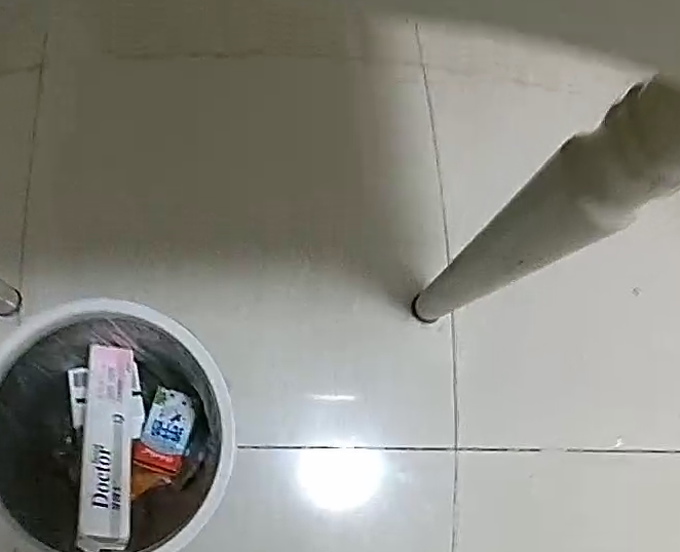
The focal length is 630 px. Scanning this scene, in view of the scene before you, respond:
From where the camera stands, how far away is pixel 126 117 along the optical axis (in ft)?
2.85

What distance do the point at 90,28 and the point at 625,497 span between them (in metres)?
1.07

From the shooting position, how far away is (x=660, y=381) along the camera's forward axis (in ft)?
2.95

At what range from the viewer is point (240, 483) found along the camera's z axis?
2.446ft

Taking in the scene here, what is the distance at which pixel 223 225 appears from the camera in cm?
84.1

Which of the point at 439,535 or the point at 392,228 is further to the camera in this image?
the point at 392,228

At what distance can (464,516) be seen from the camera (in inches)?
30.88

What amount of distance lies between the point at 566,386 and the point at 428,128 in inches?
16.44

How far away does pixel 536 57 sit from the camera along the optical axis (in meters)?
1.03

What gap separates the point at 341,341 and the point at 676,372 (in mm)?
551

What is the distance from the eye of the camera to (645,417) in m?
0.88

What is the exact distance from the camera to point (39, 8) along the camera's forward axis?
911 mm

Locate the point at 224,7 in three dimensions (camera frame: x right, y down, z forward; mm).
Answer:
(-158, -443, 955)

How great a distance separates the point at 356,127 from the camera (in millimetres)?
921

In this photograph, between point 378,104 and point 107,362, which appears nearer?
point 107,362

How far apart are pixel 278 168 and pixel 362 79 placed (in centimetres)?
21.0

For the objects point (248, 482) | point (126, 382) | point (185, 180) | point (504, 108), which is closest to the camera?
point (126, 382)

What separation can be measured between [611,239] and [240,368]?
2.011 feet

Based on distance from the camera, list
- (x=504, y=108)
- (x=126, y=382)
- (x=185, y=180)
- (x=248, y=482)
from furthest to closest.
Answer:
(x=504, y=108) > (x=185, y=180) > (x=248, y=482) > (x=126, y=382)

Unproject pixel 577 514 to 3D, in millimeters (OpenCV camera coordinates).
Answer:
(352, 309, 815)

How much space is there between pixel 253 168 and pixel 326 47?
0.25m

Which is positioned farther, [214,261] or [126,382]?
[214,261]

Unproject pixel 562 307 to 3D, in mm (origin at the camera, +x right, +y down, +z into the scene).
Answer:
(327, 29, 896)
